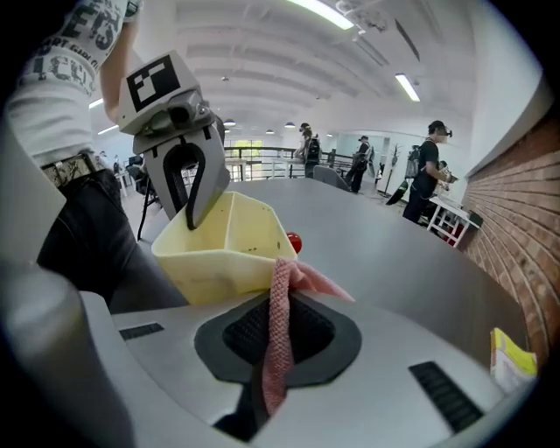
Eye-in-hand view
Input: Looking at this photo, what's the depth of the pink cloth @ [278, 314]?
1) 8 centimeters
2) 4 centimeters
Output: 1
Input: The surface at [368, 246] is further than the surface at [246, 218] by how much?
1) 22 centimeters
2) 38 centimeters
3) 8 centimeters
4) 13 centimeters
Output: 3
Input: If I drew a straight line from the pink cloth @ [278, 314] to the surface at [368, 246], how long would it be?
1) 105 centimeters
2) 26 centimeters
3) 52 centimeters
Output: 2
Input: The surface at [171, 177] is how far from the camera?
1) 11 centimeters
2) 5 centimeters
Output: 1
